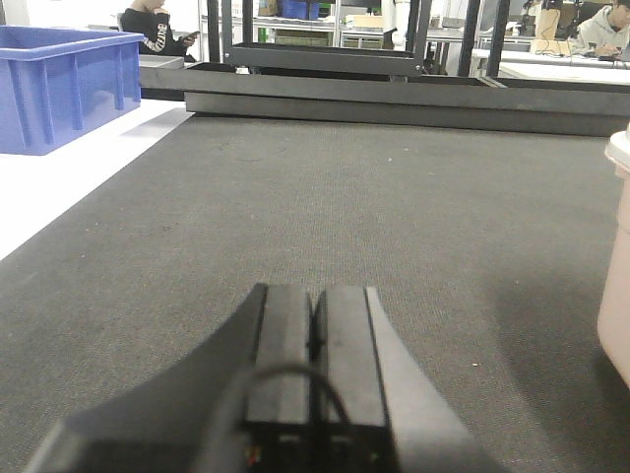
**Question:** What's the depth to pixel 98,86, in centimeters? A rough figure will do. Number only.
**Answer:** 87

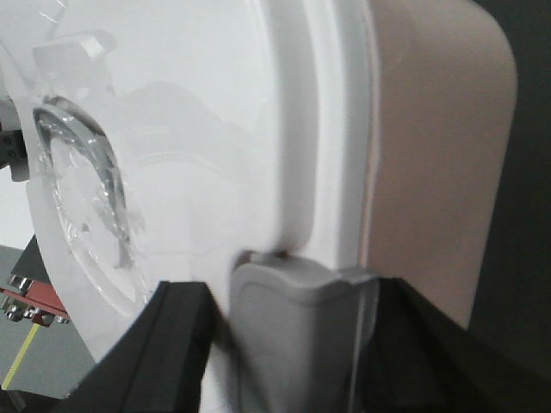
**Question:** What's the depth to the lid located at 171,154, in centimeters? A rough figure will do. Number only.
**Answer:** 11

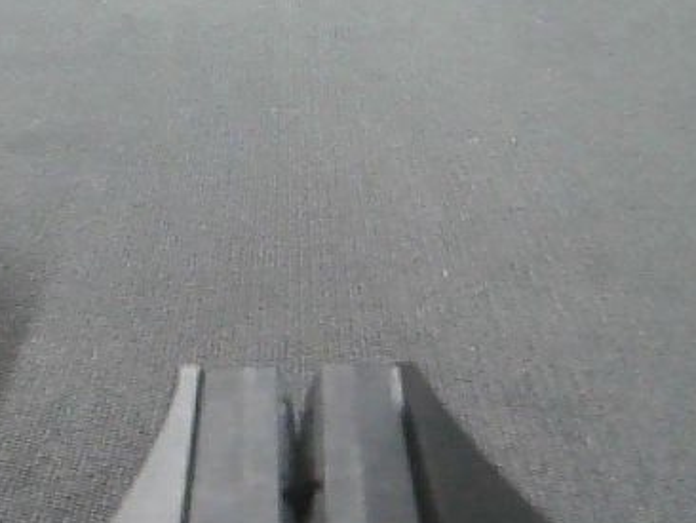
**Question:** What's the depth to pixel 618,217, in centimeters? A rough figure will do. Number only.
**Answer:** 43

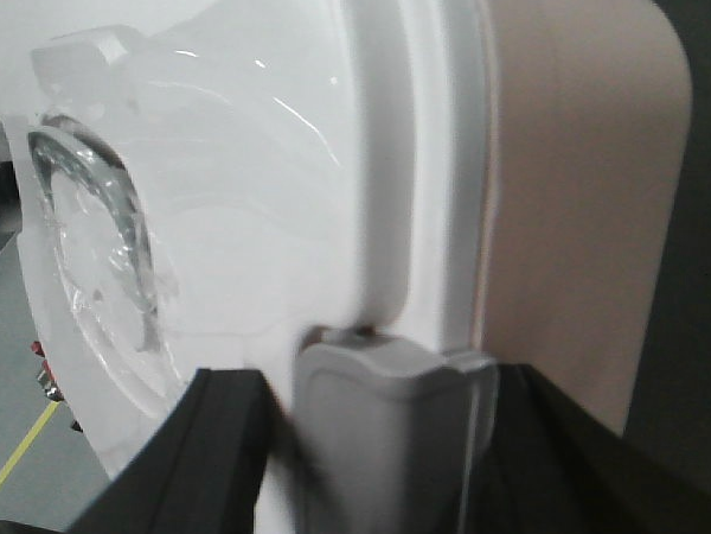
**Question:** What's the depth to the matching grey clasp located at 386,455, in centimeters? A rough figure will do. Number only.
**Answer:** 9

